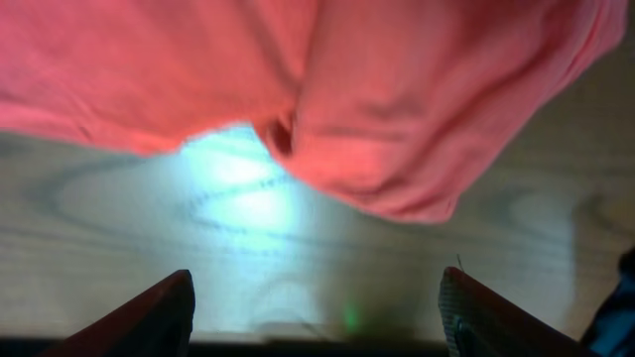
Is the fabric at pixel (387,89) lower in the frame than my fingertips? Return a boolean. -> False.
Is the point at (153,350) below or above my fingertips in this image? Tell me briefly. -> The point at (153,350) appears below the fingertips in the image.
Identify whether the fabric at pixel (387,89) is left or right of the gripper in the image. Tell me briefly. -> Easy: right.
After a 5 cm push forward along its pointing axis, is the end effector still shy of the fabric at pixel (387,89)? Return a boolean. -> true
